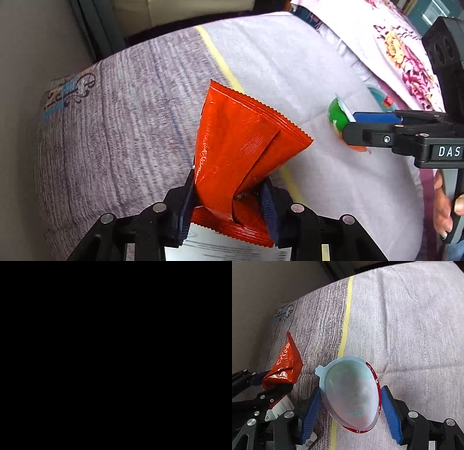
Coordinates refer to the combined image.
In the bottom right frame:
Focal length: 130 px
what is distance of the grey-and-white mattress cover at (x=419, y=324) to the camera
I need it in cm.
=> 17.0 cm.
Looking at this photo, what's the depth of the surface at (x=322, y=284) in cm?
=> 86.6 cm.
please estimate depth for the surface at (x=285, y=388)
I need it in cm.
=> 16.5 cm.
How far does the grey-and-white mattress cover at (x=419, y=324) sit from the surface at (x=308, y=403) in cm?
=> 17.4 cm.
Let me know the depth of the egg-shaped plastic pack at (x=351, y=394). I need it in cm.
=> 11.9 cm.
Camera-to-surface at (x=284, y=393) range in cm?
=> 16.5 cm.
